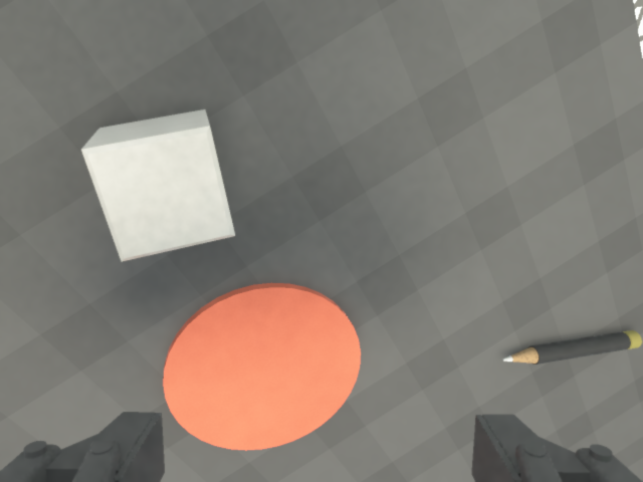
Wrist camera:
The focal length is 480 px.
### The pen @ (578, 347) closer than the block @ (159, 184)?
Nope

### Say the depth of pixel (481, 7).
Around 0.177 metres

### Is the coaster @ (261, 367) more remote from the camera than pixel (235, 105)?
Yep

### Is pixel (326, 470) nearer to the point the photo was taken from than pixel (213, 415)?
Nope

